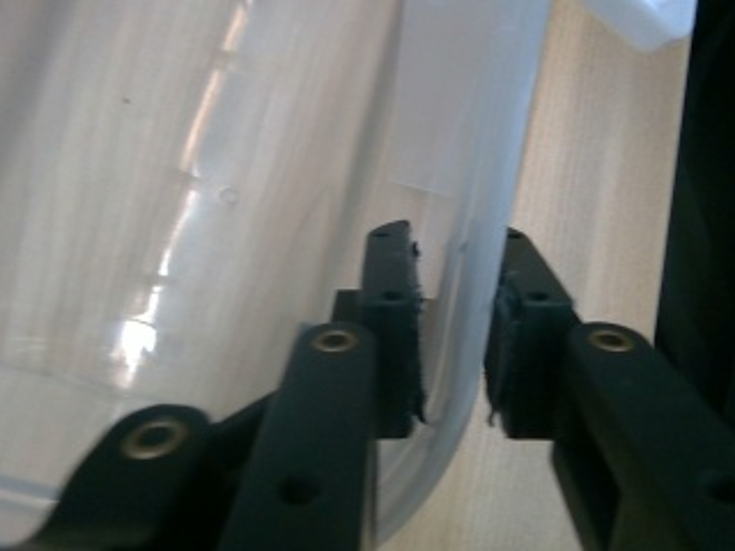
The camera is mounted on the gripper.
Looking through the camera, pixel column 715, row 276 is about 8 inches away.
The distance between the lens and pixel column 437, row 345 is 3 inches.
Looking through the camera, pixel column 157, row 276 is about 7 inches away.
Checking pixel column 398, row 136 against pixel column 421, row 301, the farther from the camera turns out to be pixel column 398, row 136.
